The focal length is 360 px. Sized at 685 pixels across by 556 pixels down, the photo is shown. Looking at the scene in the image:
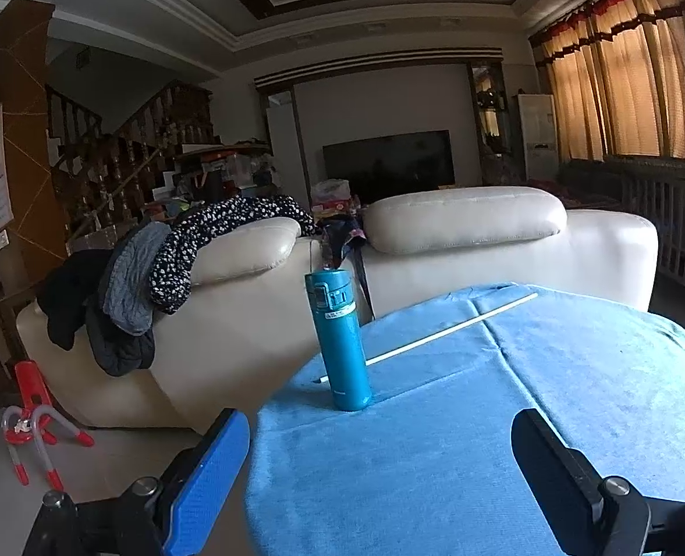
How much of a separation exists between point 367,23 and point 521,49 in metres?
2.17

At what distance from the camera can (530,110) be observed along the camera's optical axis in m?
3.78

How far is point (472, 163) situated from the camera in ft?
14.55

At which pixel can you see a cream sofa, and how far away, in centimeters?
(466,242), 82.1 centimeters

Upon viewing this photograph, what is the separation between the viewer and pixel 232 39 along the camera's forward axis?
360.0cm

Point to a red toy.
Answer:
(35, 428)

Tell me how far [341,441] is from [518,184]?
446.5cm

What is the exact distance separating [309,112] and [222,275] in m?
4.23

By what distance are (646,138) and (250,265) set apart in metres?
3.38

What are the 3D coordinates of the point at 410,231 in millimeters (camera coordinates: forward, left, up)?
(830, -159, 111)

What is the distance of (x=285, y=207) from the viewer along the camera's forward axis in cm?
100.6

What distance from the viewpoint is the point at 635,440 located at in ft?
1.04

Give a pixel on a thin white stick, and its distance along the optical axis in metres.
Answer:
[449,330], 0.712 metres

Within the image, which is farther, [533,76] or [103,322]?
[533,76]

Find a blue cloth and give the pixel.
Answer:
[582,410]

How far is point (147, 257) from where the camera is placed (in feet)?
2.90

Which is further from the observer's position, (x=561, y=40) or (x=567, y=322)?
(x=561, y=40)

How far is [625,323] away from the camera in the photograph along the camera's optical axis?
58.5cm

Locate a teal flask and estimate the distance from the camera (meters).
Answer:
(340, 340), 0.498 meters

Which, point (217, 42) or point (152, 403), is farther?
point (217, 42)

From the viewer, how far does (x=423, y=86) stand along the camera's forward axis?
4.24 metres

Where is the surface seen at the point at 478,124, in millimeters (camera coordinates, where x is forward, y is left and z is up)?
(4290, -1781, 2131)
